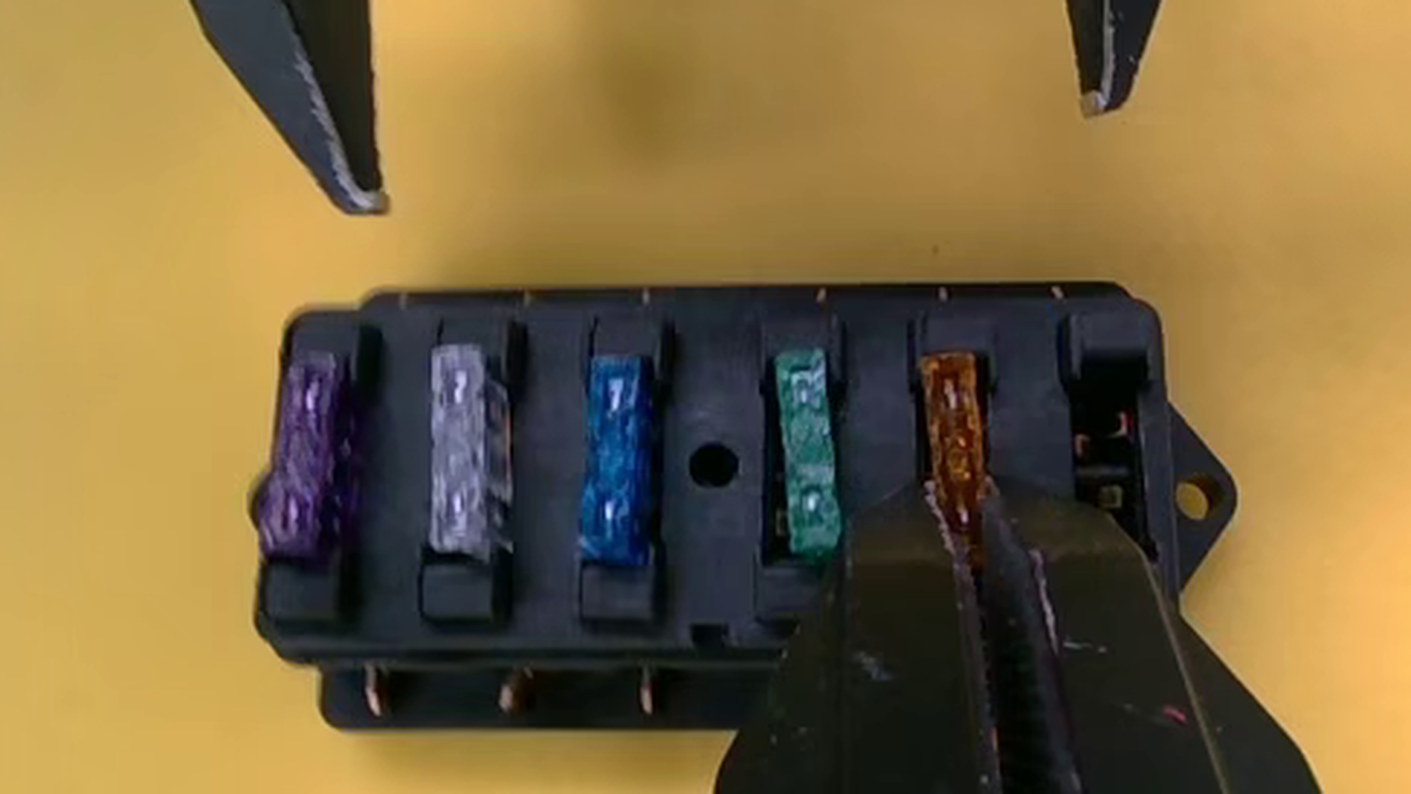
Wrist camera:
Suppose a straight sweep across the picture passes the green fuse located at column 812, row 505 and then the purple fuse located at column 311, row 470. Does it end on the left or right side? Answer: left
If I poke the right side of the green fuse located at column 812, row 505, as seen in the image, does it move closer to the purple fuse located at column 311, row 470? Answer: yes
